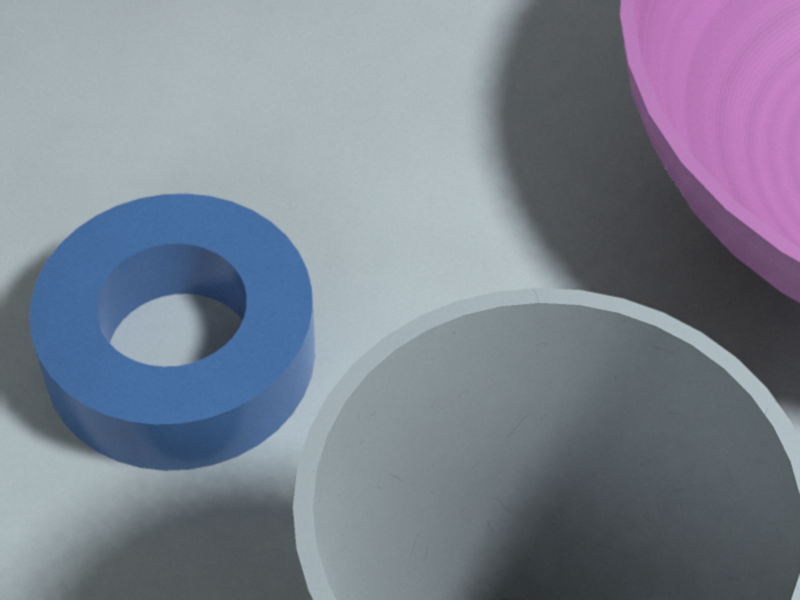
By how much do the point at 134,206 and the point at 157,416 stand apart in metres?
0.055

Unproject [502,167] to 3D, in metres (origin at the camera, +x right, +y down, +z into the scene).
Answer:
(0.025, -0.032, 0.416)

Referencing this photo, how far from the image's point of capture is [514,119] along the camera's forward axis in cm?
42.4

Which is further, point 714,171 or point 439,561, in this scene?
point 714,171

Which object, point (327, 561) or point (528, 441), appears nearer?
point (327, 561)

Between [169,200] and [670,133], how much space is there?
11.1 cm

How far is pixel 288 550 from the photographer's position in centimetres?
35.6

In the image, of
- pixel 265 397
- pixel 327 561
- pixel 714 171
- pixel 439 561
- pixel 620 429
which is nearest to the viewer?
pixel 327 561

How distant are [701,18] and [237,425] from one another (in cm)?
15.3

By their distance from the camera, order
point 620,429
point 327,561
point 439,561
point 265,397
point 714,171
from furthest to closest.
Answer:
point 714,171 → point 265,397 → point 439,561 → point 620,429 → point 327,561

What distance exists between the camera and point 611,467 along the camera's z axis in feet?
1.016

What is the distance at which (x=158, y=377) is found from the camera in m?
0.357

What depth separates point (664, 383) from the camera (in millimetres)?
288

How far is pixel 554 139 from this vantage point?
16.57 inches

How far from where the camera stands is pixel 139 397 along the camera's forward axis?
355mm

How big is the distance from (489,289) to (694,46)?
0.079 meters

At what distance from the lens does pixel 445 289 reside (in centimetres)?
39.5

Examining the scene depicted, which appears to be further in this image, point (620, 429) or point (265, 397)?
point (265, 397)

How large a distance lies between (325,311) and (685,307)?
0.268ft

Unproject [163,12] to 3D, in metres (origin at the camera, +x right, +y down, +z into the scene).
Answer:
(-0.061, -0.074, 0.444)

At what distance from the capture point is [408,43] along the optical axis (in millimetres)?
439

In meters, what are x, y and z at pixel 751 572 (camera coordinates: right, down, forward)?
(0.057, 0.044, 0.282)

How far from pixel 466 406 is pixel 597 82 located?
0.512 feet
